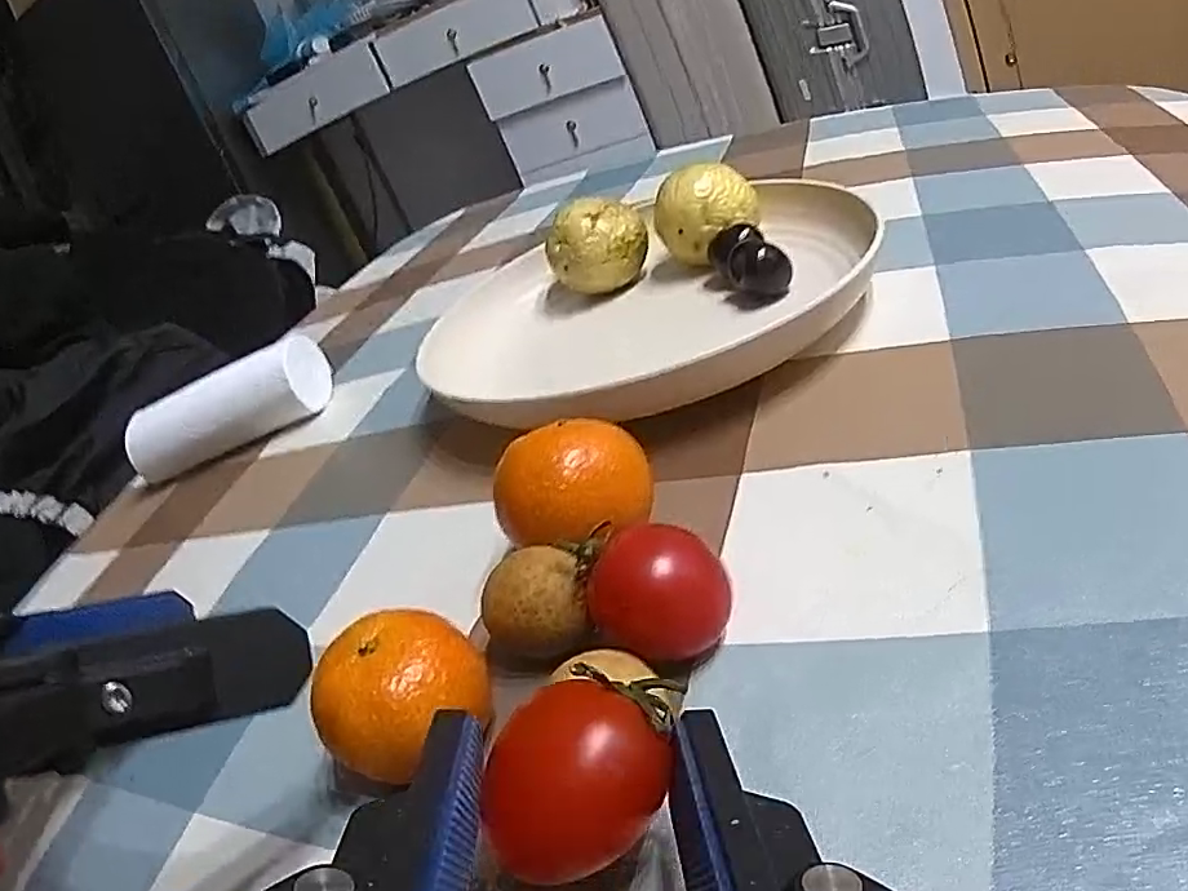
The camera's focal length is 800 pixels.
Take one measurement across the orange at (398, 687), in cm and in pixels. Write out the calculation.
Physical size ≈ 4.3 cm
Opposite edges: (322, 746), (467, 636)
Apparent size = √((467 − 322)² + (746 − 636)²) = 182 px
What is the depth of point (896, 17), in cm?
150.2
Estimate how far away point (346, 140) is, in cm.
258.0
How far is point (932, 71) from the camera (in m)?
2.15
